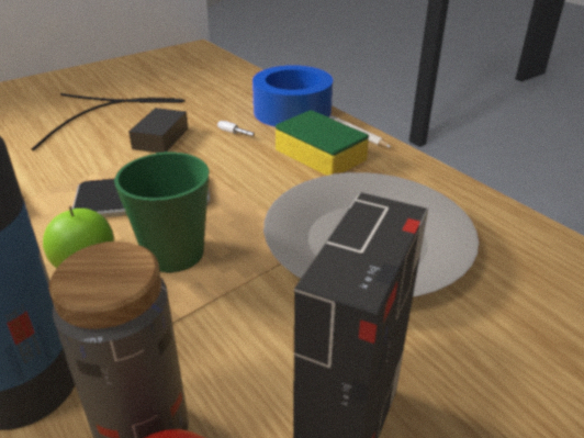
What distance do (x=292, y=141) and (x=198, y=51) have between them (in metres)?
0.44

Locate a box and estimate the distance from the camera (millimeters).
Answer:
(352, 335), 255 millimeters

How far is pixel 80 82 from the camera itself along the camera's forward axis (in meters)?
0.88

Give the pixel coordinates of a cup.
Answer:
(169,216)

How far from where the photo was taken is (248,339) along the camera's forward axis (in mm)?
438

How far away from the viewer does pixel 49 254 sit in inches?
18.44

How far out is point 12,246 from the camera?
0.31m

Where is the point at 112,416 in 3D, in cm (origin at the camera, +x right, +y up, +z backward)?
(-10.1, -11.1, -31.0)

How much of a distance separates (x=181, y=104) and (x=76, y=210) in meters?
0.36

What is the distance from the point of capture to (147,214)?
452mm

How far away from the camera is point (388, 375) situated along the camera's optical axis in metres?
0.33

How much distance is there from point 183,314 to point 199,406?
92 millimetres

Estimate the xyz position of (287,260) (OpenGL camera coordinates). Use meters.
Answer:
(-0.005, -0.037, -0.488)

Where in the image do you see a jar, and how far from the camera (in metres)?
[120, 345], 0.279 metres

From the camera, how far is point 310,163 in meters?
0.65

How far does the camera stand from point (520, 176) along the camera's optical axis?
2.32 meters

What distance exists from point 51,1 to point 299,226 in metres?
0.62
